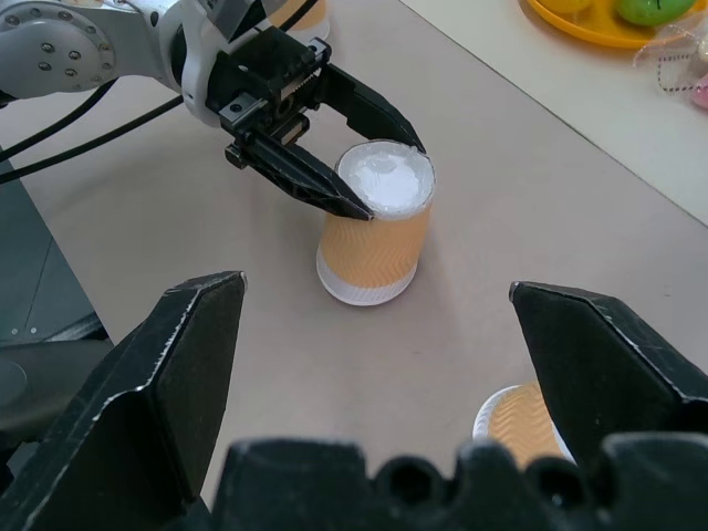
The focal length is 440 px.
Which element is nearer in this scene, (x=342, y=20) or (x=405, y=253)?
(x=405, y=253)

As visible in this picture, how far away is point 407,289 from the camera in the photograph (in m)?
0.294

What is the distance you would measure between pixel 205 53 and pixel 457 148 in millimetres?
215

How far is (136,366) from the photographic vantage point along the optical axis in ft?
0.198

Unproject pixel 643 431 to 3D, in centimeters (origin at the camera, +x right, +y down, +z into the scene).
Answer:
(4.2, 2.4, 6.3)

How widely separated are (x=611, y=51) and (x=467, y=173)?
23.4 cm

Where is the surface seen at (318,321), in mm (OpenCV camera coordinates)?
(-20, 36, 279)

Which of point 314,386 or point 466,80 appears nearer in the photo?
point 314,386

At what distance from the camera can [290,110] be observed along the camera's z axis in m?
0.245

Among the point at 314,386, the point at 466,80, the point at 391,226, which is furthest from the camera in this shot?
the point at 466,80

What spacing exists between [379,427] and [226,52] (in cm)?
21.9

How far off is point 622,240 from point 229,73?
0.960ft

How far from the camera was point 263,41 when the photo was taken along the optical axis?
0.234m

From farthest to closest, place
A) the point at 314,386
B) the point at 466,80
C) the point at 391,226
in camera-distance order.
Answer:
1. the point at 466,80
2. the point at 314,386
3. the point at 391,226

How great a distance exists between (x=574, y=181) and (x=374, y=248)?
0.209 meters

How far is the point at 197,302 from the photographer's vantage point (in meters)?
0.074

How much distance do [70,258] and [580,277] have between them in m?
0.349

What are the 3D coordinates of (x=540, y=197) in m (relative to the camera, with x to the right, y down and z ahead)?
(0.148, -0.052, 0.340)

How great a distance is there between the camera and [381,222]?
0.716ft

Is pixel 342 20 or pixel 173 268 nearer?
pixel 173 268

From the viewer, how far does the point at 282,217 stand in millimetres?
315

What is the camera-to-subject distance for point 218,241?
30.3 centimetres

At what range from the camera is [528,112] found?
38.7cm
